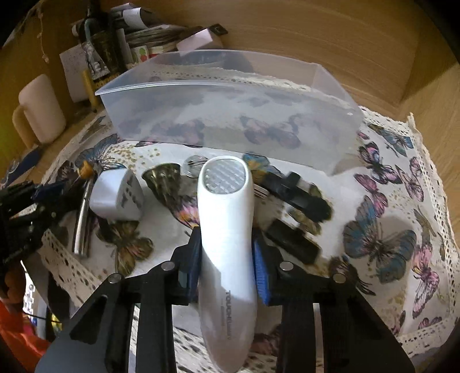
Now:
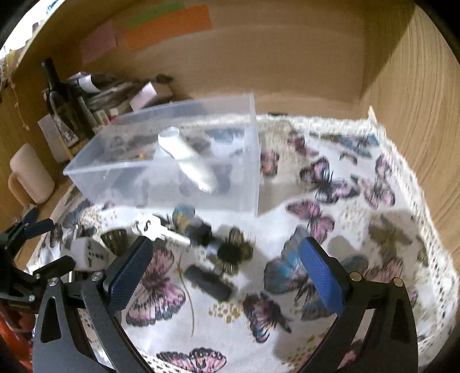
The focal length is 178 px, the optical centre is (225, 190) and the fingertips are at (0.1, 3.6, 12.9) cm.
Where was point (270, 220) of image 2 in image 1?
[342, 183]
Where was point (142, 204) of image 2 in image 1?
[196, 143]
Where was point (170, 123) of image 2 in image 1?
[221, 74]
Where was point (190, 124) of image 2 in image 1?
[243, 79]
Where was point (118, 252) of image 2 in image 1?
[169, 197]
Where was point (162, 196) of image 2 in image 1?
[222, 139]
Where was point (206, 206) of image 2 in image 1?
[279, 156]
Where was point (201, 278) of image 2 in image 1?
[285, 236]
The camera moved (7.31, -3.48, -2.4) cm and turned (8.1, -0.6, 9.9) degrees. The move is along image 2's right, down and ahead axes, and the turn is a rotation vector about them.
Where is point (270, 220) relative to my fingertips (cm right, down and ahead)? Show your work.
Match in image 1: (342, 183)
Lens distortion: too large to triangulate
Depth ≈ 17.4 cm
Right of the camera ≈ 4.6 cm
Down from the camera ≈ 3.0 cm
From the fingertips = (right, down, depth) − fingertips = (4.6, 3.0, 17.4) − (0.1, 3.6, 12.9) = (4.5, -0.6, 4.5) cm
Is that point where the fingertips would close? no
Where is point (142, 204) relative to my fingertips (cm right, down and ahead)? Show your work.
Match in image 1: (196, 143)
Lens distortion: too large to triangulate
Depth ≈ 20.1 cm
Right of the camera ≈ -10.2 cm
Down from the camera ≈ 1.7 cm
From the fingertips = (right, down, depth) − fingertips = (-10.2, 1.7, 20.1) − (0.1, 3.6, 12.9) = (-10.3, -1.9, 7.2) cm
Is that point where the fingertips would close? no
